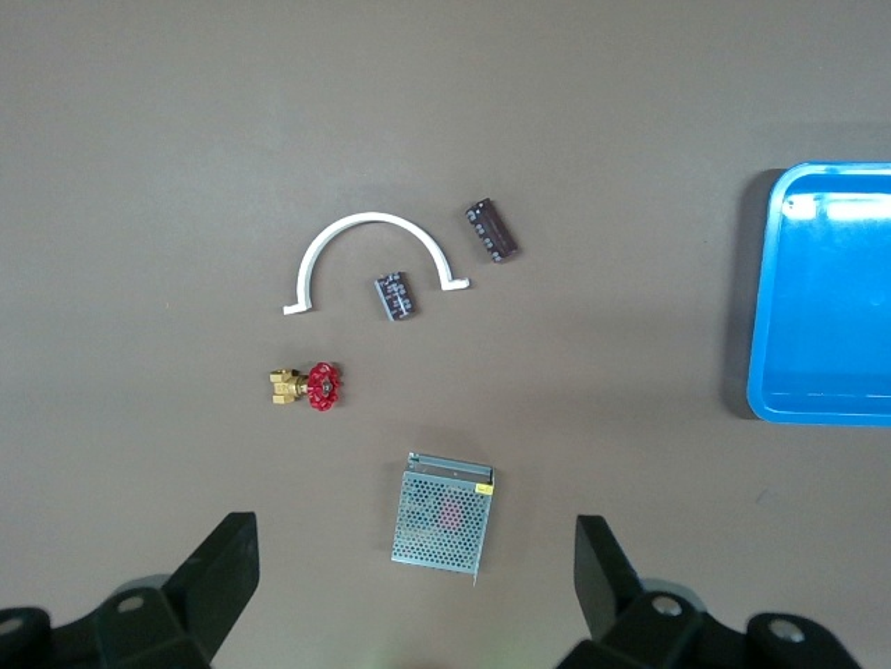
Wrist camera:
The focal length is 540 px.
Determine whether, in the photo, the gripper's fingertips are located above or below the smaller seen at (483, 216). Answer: below
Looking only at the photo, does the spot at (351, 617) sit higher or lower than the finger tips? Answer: lower
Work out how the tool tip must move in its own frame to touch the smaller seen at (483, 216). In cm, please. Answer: 4.4 right, then 15.3 up, then 40.0 forward
